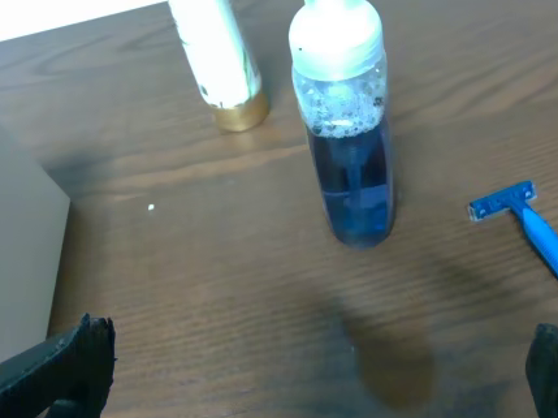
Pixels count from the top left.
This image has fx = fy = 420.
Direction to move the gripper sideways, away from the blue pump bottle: left.
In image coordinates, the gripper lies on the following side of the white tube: right.
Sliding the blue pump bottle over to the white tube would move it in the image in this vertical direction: up.
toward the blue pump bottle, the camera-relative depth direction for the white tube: closer
